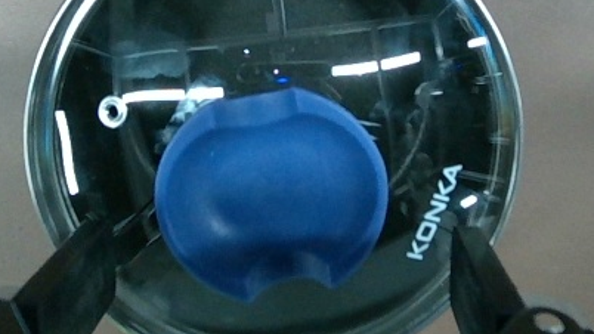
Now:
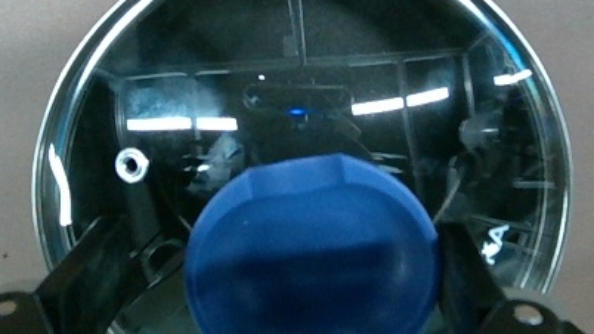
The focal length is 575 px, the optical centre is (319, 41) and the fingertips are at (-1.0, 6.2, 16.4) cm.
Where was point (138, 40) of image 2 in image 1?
[120, 11]
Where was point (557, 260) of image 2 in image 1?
[509, 205]
